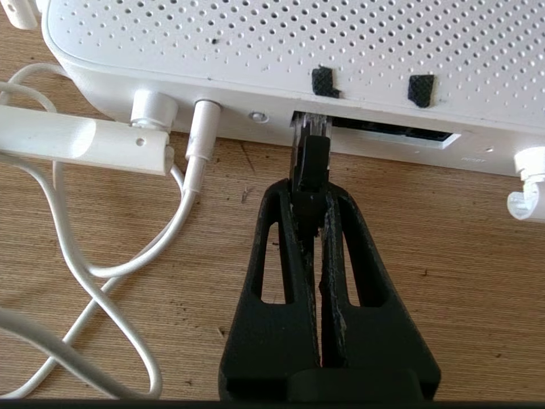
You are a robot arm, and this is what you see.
Work out how far point 30,70 is from the camera's viewpoint.
14.7cm
Tell me how far into the scene point 152,358 sits, measured from the camera.
11.6cm
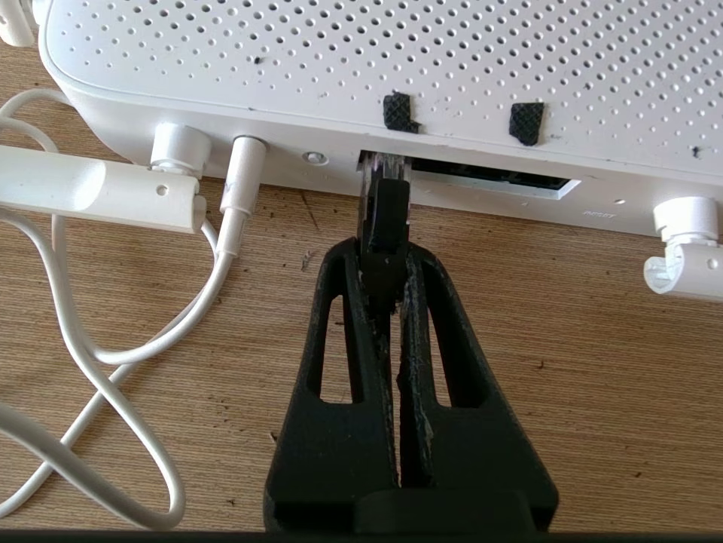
Work out how far point 34,508 is from the camera's viewpoint.
11.7cm
Tell me how far into the scene point 193,351 sits, measured from the camera.
13.2cm
